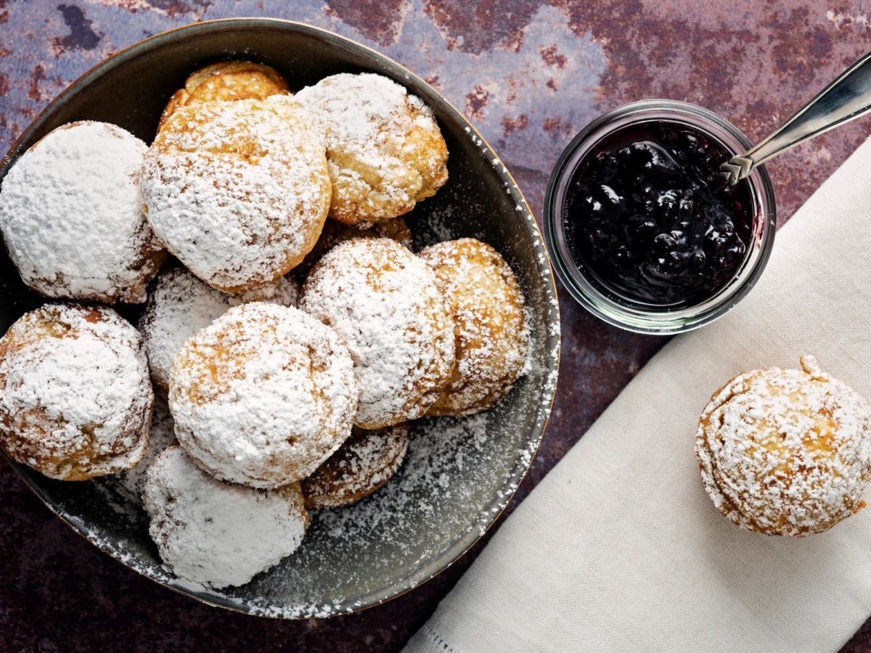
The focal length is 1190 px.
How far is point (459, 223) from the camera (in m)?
0.36
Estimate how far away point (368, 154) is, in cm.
33.0
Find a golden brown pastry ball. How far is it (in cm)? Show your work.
Pixel: (236, 190)
Endpoints: (228, 291), (245, 101)
Apparent size = √((245 − 228)² + (291 − 101)²) = 191 px
Actual size ≈ 5.1 cm
Distance from the camera = focal length × actual size / apparent size = 1190 × 5.1 / 191 = 31.8 cm
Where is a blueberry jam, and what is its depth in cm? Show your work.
Pixel: (657, 216)
Endpoints: (591, 149), (726, 282)
Apparent size = √((726 − 591)² + (282 − 149)²) = 190 px
Actual size ≈ 5.7 cm
Distance from the camera = focal length × actual size / apparent size = 1190 × 5.7 / 190 = 35.7 cm
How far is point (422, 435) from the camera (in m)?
0.36
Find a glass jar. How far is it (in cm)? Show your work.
Pixel: (649, 313)
Endpoints: (637, 101), (674, 331)
Apparent size = √((674 − 637)² + (331 − 101)²) = 233 px
Actual size ≈ 7.2 cm
Distance from the camera = focal length × actual size / apparent size = 1190 × 7.2 / 233 = 36.8 cm
